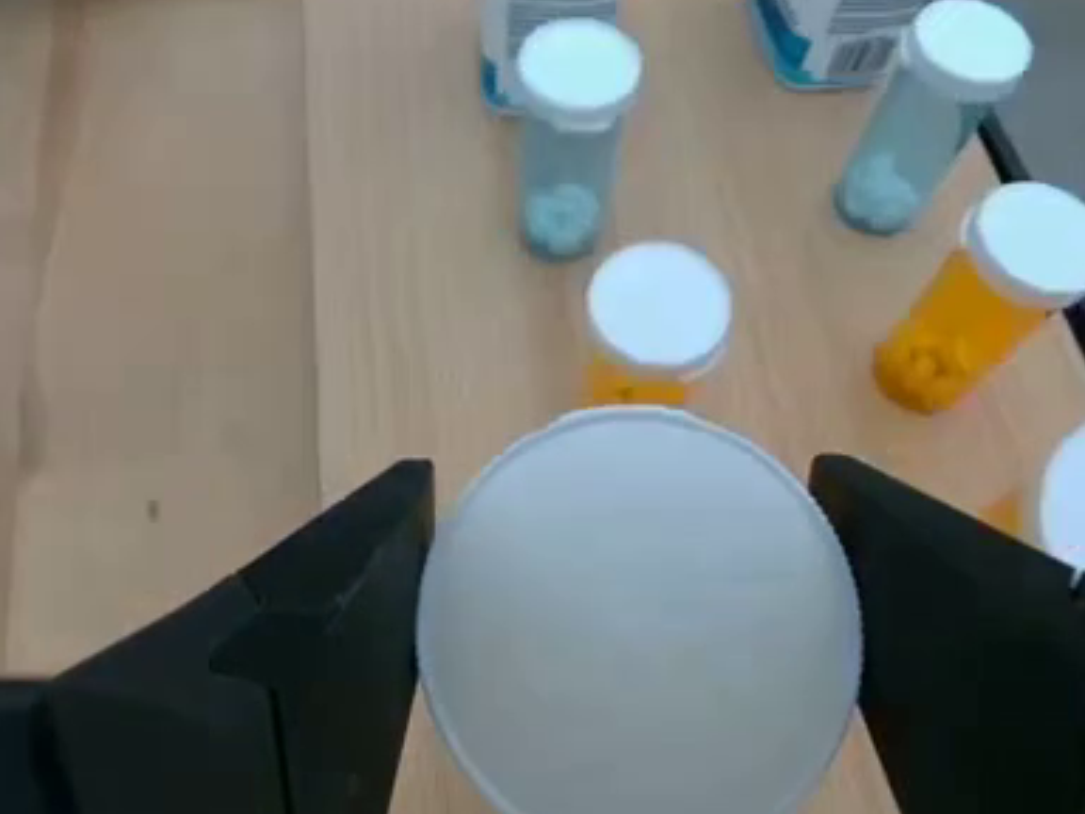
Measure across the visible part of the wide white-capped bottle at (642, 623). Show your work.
Real span ≈ 4.4 cm
Edges: (419, 623), (860, 623)
Span in the image = 860 − 419 = 441 px
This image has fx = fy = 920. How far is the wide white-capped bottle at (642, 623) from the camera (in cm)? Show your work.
Distance from the camera = focal length × real span / span in the image = 920 × 4.4 / 441 = 9.2 cm
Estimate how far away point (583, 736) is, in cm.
8.7
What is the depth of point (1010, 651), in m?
0.07
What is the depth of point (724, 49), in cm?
28.1
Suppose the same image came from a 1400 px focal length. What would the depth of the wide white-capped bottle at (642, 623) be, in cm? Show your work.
Distance from the camera = focal length × real span / span in the image = 1400 × 4.4 / 441 = 14.0 cm
